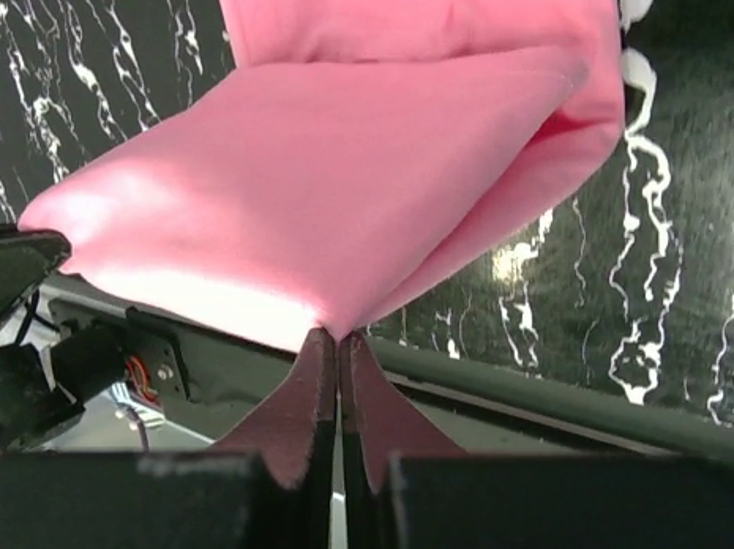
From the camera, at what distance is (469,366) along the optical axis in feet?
1.262

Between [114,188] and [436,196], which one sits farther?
[114,188]

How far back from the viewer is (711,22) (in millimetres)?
242

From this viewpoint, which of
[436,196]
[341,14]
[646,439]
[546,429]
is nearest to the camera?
[436,196]

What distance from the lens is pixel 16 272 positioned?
0.270 meters

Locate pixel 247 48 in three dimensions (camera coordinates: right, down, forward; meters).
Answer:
(-0.068, -0.128, 0.344)

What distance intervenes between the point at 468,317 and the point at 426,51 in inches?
6.12

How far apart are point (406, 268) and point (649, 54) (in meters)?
0.164

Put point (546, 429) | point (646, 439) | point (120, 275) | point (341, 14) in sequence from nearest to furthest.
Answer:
point (120, 275), point (341, 14), point (646, 439), point (546, 429)

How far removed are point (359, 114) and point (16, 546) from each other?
0.760ft

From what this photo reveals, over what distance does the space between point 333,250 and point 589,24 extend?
15.6 cm

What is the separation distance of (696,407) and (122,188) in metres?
0.294

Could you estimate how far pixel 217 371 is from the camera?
0.535 m

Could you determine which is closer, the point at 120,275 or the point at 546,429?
the point at 120,275

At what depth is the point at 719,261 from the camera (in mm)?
280

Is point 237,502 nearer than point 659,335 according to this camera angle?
Yes

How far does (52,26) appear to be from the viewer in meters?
0.459

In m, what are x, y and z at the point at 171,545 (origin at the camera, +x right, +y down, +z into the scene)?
(-0.010, 0.014, 0.031)

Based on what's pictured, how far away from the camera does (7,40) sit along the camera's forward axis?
0.499 m

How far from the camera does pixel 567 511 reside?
3.3 cm

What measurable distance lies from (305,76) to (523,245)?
14.1cm

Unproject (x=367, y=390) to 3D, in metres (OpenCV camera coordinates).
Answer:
(0.000, 0.019, 0.103)

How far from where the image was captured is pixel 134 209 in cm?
25.3
